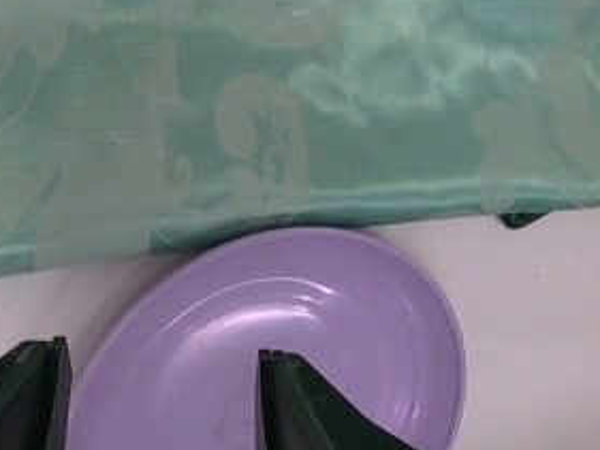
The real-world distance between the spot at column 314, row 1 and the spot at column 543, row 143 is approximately 13.4 centimeters.
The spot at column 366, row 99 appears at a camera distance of 35.5 centimeters.
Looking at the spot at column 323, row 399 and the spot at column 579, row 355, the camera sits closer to the spot at column 323, row 399.
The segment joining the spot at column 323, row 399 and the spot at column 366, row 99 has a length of 25.2 centimeters.
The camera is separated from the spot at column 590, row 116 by 41.2 centimeters.
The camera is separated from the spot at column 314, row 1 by 33.5 centimeters.
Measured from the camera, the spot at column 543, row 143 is 40.2 centimeters away.
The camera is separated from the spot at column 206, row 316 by 35.6 centimeters.
